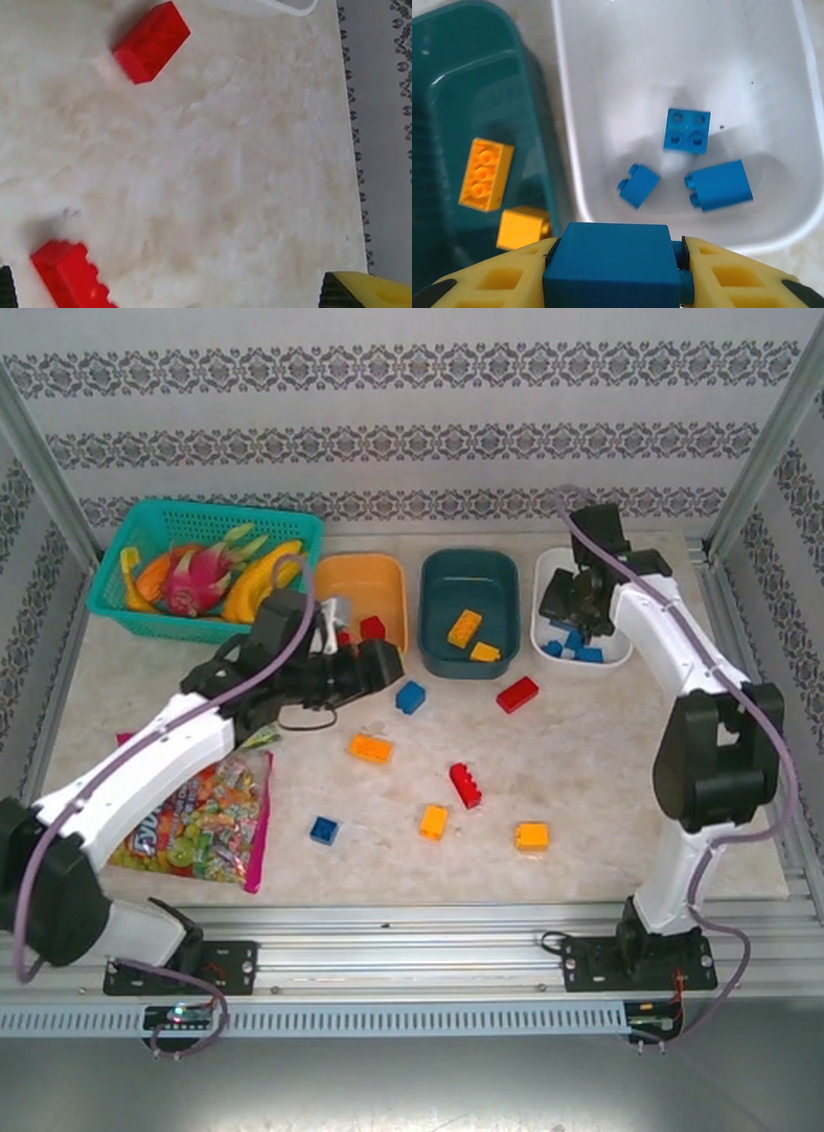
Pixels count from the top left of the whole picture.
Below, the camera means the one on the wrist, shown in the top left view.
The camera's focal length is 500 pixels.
Determine whether the red brick at pixel (77, 288) is within 20 inches of the end-effector fingertips.
(a) No (b) Yes
-> (b)
